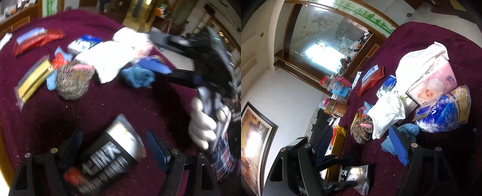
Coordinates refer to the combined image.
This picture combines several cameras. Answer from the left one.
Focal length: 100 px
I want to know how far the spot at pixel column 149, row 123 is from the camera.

17.7 cm

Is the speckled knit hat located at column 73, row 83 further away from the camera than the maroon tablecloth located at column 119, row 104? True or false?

False

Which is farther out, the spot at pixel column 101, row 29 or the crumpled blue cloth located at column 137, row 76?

The spot at pixel column 101, row 29

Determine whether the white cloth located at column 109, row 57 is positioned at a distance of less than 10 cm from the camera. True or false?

False

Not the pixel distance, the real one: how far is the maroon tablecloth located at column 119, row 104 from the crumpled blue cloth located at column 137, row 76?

5.9 cm

